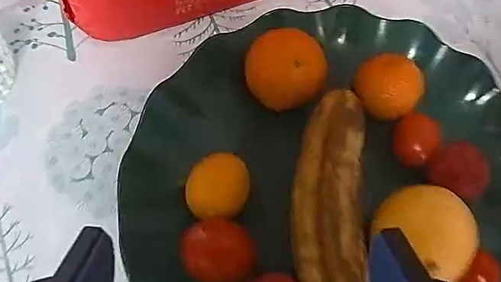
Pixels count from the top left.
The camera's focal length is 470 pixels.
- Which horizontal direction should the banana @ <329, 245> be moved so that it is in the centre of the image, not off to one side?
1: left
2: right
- 1
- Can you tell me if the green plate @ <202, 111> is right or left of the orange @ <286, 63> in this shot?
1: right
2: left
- 2
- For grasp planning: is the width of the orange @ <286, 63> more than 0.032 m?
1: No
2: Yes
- 2
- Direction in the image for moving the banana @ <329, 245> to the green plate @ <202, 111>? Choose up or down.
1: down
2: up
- 2
